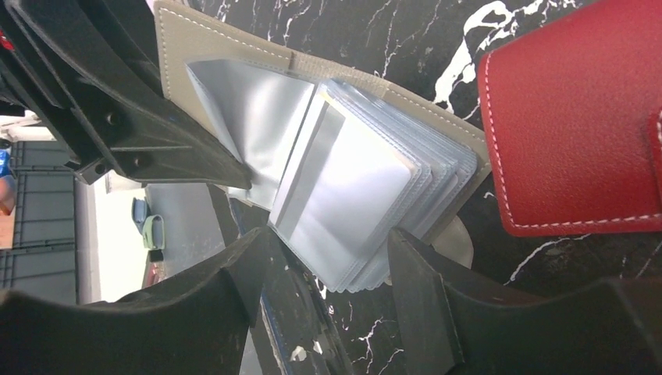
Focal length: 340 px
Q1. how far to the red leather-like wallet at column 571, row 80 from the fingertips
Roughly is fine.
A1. 10 centimeters.

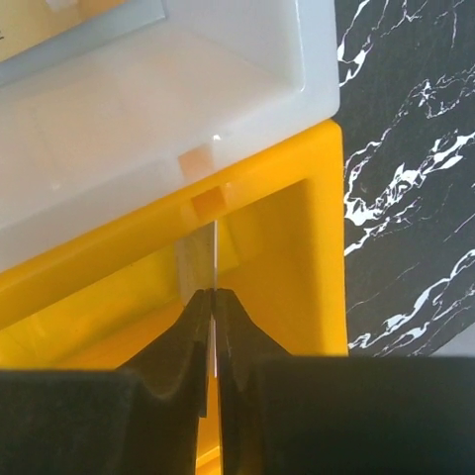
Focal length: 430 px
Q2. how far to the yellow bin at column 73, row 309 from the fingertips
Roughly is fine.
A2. 8 centimeters.

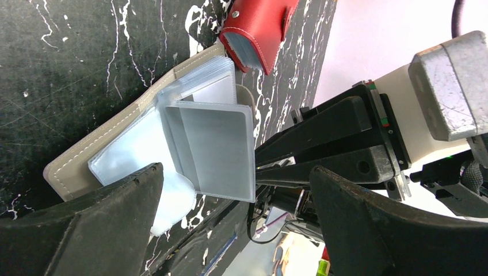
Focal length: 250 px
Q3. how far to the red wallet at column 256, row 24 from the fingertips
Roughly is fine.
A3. 12 centimeters.

